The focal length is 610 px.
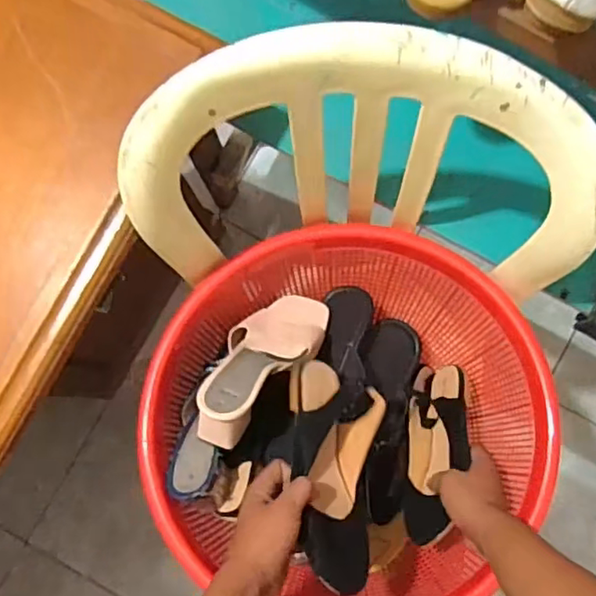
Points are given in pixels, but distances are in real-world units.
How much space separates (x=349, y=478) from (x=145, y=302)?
1.780 feet

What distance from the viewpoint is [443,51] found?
19.25 inches

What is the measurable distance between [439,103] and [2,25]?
41.7cm

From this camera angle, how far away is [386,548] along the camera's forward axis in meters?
0.698

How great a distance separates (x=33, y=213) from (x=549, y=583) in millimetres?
555

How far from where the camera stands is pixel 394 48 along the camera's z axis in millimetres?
492

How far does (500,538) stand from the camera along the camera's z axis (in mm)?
534

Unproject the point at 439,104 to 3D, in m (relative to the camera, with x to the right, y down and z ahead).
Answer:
(0.123, -0.160, 0.524)

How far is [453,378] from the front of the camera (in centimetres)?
74.0

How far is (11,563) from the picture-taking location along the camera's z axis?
49.02 inches

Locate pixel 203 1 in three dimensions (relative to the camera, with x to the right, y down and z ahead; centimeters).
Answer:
(-10.9, -35.3, 78.4)

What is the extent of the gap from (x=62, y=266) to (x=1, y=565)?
962 mm

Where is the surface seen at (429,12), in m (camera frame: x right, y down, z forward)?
(0.112, -0.231, 0.519)

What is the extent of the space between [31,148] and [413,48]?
360 mm

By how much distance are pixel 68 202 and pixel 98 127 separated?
76 millimetres

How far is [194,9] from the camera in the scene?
0.785 metres

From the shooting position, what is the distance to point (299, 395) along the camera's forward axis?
2.130 ft

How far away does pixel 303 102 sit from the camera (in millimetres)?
536
